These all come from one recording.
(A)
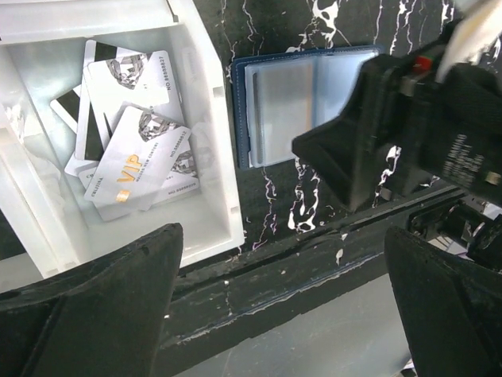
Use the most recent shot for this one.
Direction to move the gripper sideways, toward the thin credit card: left.
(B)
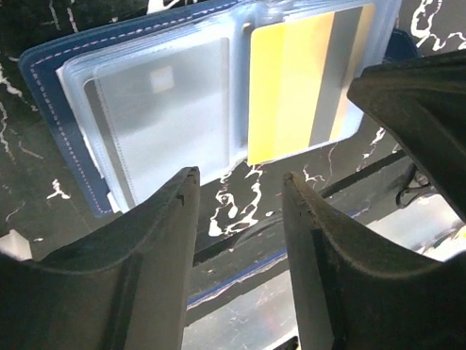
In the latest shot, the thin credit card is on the right.
